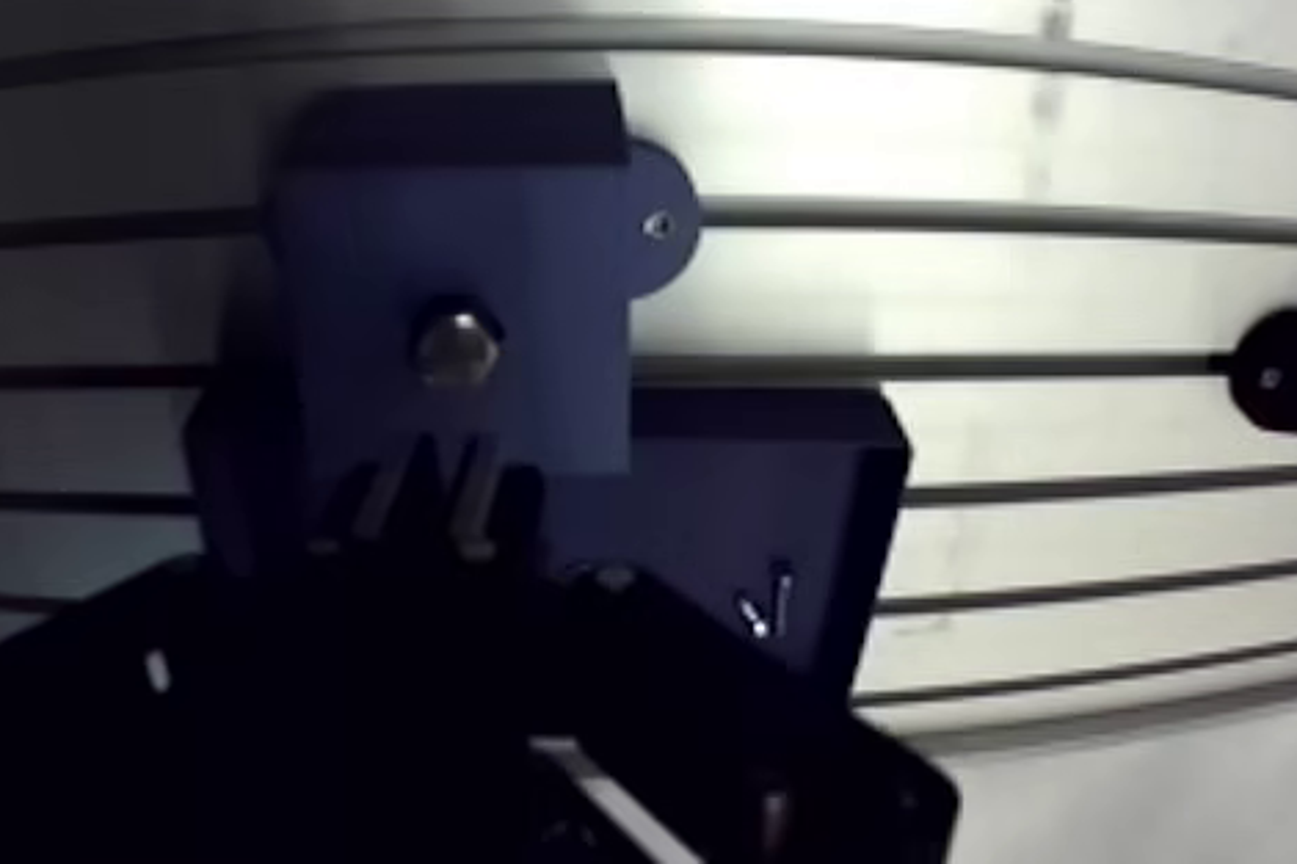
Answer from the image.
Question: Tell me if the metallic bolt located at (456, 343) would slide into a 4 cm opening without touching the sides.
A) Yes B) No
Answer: A

